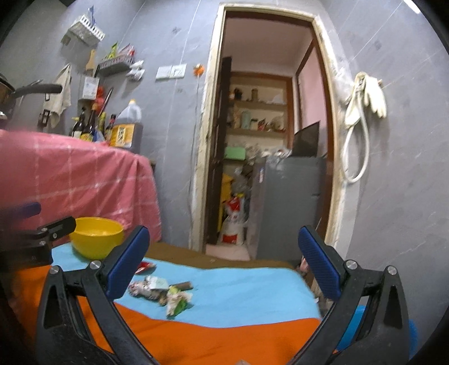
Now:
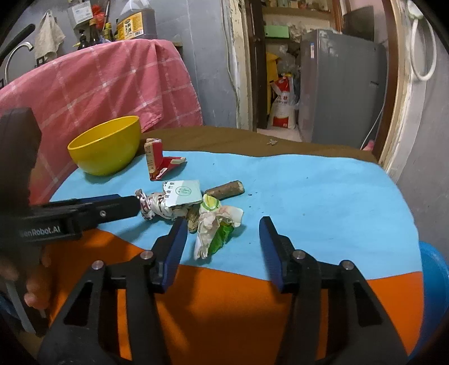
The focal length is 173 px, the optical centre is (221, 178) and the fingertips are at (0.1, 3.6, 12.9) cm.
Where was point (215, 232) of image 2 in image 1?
[178, 303]
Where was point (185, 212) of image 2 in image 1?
[158, 294]
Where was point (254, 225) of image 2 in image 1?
[199, 304]
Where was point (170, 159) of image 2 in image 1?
[146, 263]
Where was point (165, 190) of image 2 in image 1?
[147, 280]
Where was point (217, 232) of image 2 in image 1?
[179, 303]
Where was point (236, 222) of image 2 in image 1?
[189, 299]
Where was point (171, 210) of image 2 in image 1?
[151, 291]
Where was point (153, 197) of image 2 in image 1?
[139, 283]
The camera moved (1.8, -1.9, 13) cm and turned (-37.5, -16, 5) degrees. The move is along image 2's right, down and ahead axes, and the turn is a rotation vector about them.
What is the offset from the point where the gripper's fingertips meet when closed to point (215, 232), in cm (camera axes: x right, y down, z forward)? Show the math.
Match in image 1: (178, 303)
Lens distortion: too large to triangulate
Depth ≈ 12.3 cm
Right of the camera = (x - centre x) · depth / focal length = (215 - 221) · 12.3 / 173 = -0.4 cm
Down from the camera = (y - centre y) · depth / focal length = (232 - 178) · 12.3 / 173 = 3.8 cm
Offset = (right, down, depth) - fingertips = (-0.4, 3.8, 12.3) - (0.1, 3.6, 12.9) = (-0.5, 0.2, -0.6) cm
If I closed now, would that point be between the fingertips? yes
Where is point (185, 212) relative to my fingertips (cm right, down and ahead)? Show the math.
Match in image 1: (158, 294)
Lens distortion: too large to triangulate
Depth ≈ 15.2 cm
Right of the camera = (x - centre x) · depth / focal length = (185 - 221) · 15.2 / 173 = -3.2 cm
Down from the camera = (y - centre y) · depth / focal length = (212 - 178) · 15.2 / 173 = 3.0 cm
Offset = (right, down, depth) - fingertips = (-3.2, 3.0, 15.2) - (0.1, 3.6, 12.9) = (-3.3, -0.6, 2.3) cm
If I closed now, would that point be between the fingertips? no
